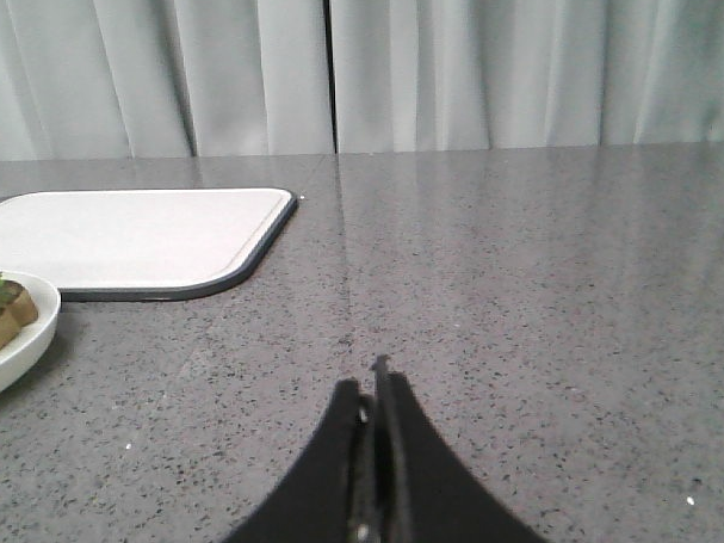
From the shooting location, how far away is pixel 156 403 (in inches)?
11.25

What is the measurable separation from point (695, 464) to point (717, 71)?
2.068 feet

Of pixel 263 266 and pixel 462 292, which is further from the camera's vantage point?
pixel 263 266

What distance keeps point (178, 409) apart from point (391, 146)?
555mm

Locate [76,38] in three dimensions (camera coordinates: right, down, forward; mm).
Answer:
(-363, -296, 750)

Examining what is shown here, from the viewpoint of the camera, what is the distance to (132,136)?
2.606 feet

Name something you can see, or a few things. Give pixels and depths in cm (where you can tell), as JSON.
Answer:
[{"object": "sandwich", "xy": [1, 309], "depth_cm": 33.9}, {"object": "plate", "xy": [25, 340]}]

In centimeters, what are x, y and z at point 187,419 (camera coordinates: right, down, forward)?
(-8.0, 6.8, 27.3)

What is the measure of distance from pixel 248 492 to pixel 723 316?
27.6 cm

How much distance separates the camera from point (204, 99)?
0.770m

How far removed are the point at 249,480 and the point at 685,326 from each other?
0.811 ft

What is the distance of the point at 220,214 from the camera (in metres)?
0.533

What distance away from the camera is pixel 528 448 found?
24.5 centimetres

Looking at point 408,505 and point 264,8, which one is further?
point 264,8

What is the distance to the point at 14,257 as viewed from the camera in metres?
0.463

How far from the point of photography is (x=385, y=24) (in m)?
0.704

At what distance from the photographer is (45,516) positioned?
0.738ft
